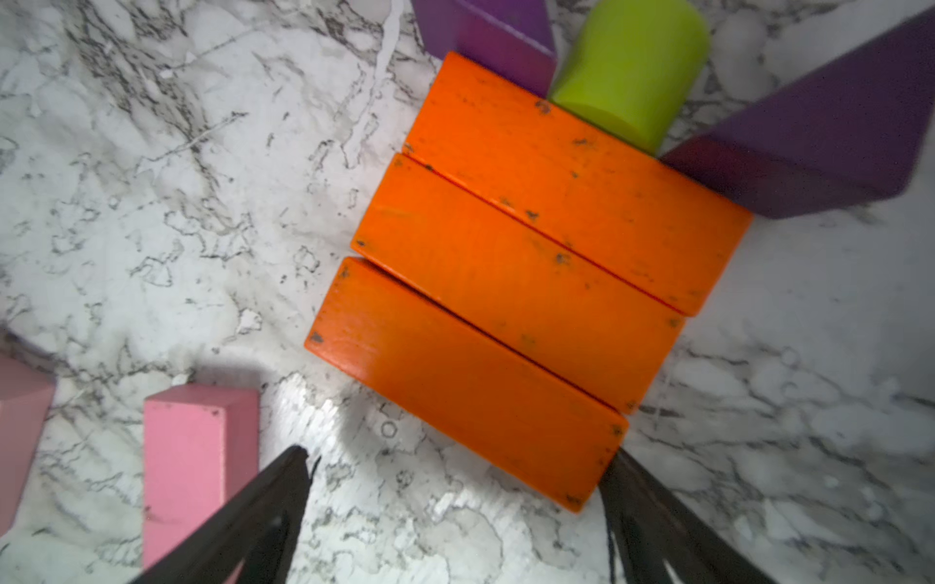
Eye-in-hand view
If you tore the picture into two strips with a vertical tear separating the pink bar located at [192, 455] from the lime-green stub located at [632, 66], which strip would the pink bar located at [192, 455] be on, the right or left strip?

left

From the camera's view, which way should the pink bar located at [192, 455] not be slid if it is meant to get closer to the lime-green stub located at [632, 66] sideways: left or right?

left

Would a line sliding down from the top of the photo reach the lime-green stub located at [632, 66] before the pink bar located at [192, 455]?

yes

